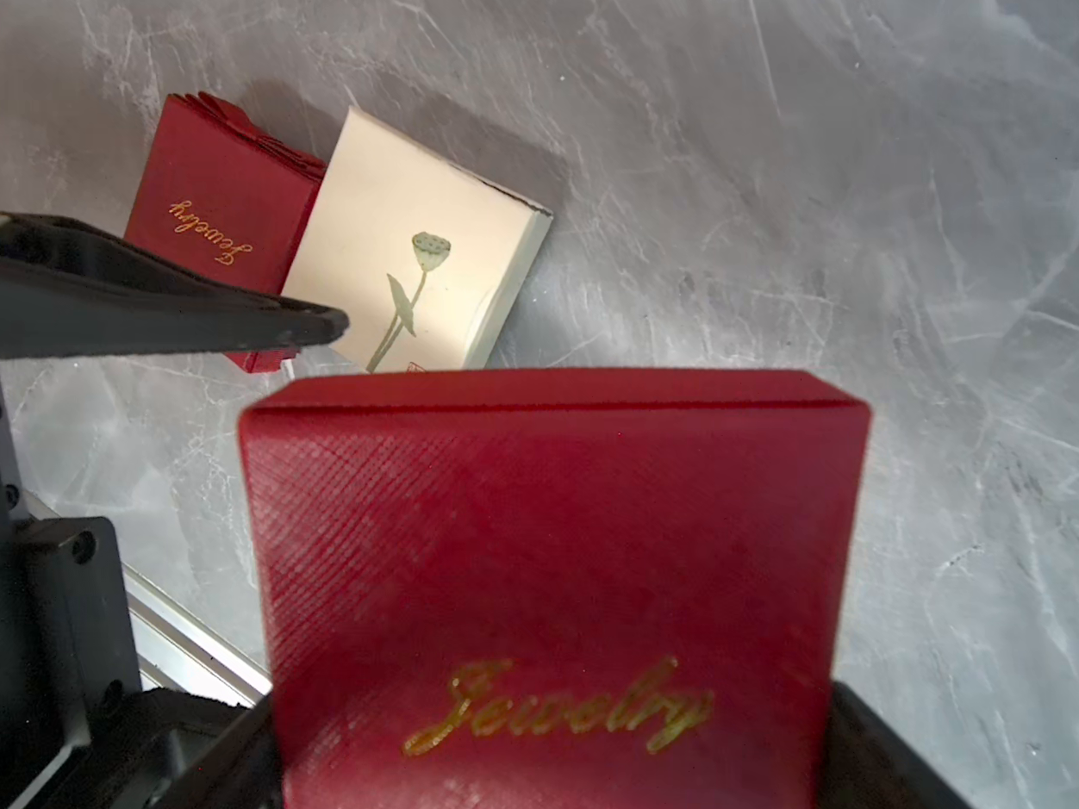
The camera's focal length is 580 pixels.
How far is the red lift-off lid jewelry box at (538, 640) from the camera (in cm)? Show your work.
Physical size ≈ 7.7 cm
Edge pixels: (268, 640), (835, 640)
Apparent size = 835 − 268 = 567 px
Depth = focal length × physical size / apparent size = 580 × 7.7 / 567 = 7.9 cm
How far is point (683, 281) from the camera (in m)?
0.245
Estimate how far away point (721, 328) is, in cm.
24.3
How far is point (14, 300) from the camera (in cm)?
8.9
